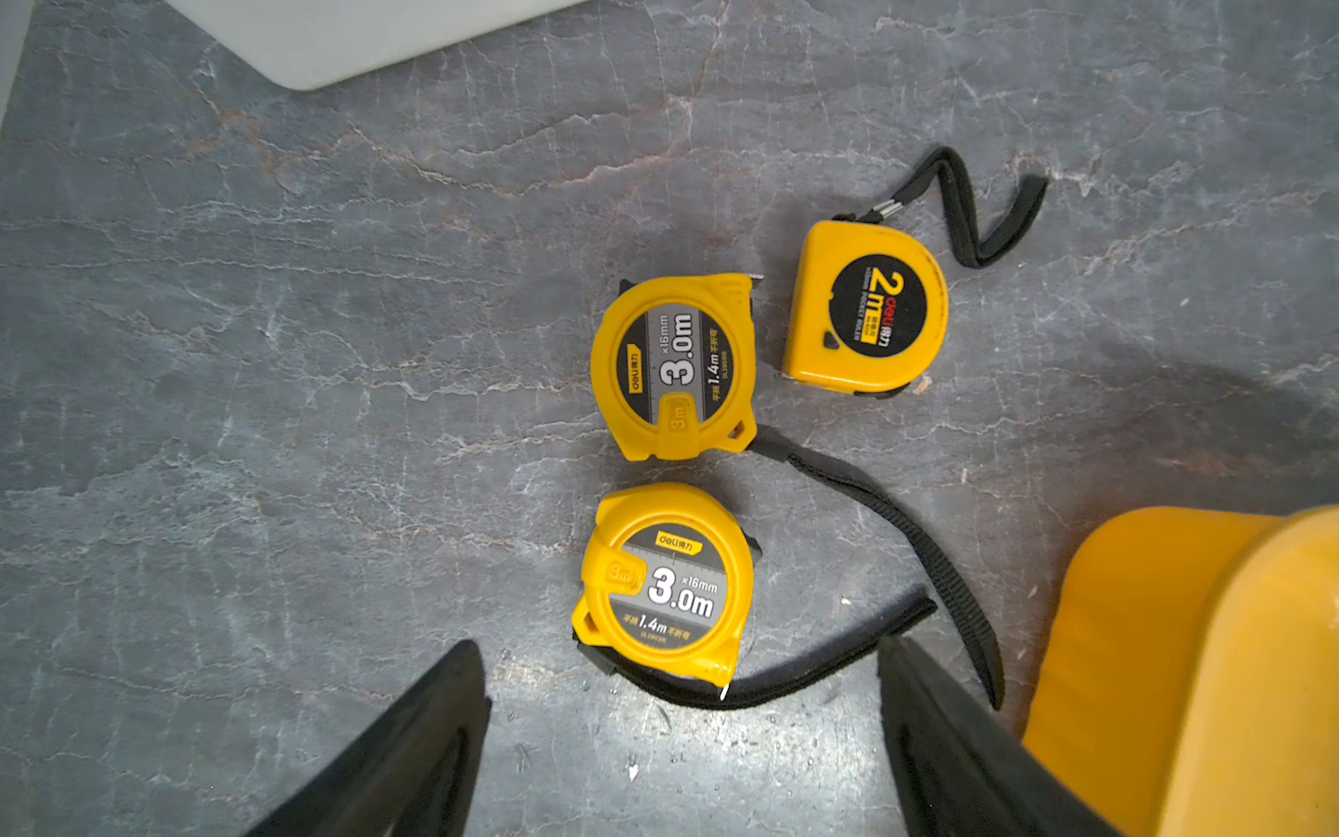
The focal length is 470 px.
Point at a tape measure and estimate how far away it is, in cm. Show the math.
Location: (667, 570)
Edges: (584, 558), (751, 597)
Span in the image = sqrt((751 - 584)^2 + (597 - 558)^2) = 171 px
True span ≈ 5.8 cm
Depth = focal length * true span / span in the image = 470 * 5.8 / 171 = 15.9 cm
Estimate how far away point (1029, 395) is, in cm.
19.6
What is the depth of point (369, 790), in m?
0.064
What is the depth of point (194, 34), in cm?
18.6
